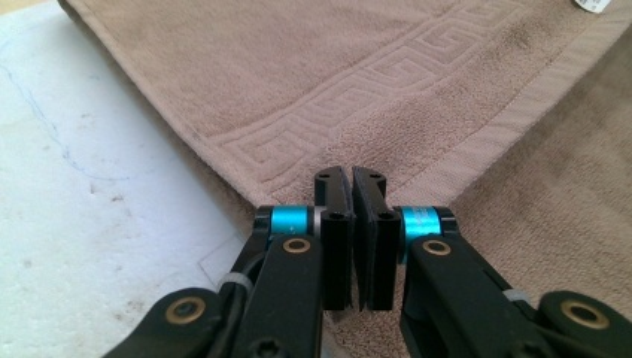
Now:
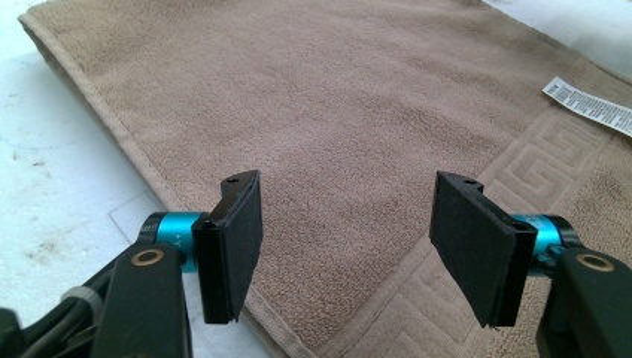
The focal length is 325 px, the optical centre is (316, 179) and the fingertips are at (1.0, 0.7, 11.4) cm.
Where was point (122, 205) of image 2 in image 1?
[213, 252]
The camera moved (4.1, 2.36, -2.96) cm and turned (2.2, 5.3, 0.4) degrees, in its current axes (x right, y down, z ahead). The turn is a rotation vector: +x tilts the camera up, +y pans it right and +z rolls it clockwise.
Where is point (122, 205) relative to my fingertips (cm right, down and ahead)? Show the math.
In image 1: (213, 252)
Lens distortion: small
Without the rotation = (213, 252) rotated by (-2.2, -5.3, -0.4) degrees = (178, 269)
Parallax in y = 269 - 205 = 64 px
Pixels from centre = 269 - 179 = 90 px
Depth = (focal length · move down - pixels from centre · move ahead) / parallax = (325 · 2.36 - 90 · (-2.96)) / 64 = (767 - (-266.4)) / 64 = 1033.4 / 64 = 16.1 cm
Right of the camera = (x - centre x) · depth / focal length = (122 - 316) · 16.1 / 325 = -9.6 cm
Down from the camera = (y - centre y) · depth / focal length = (205 - 179) · 16.1 / 325 = 1.3 cm
From the fingertips = (right, down, depth) - fingertips = (-9.6, 1.3, 16.1) - (1.0, 0.7, 11.4) = (-10.6, 0.6, 4.7) cm
Between the fingers? no
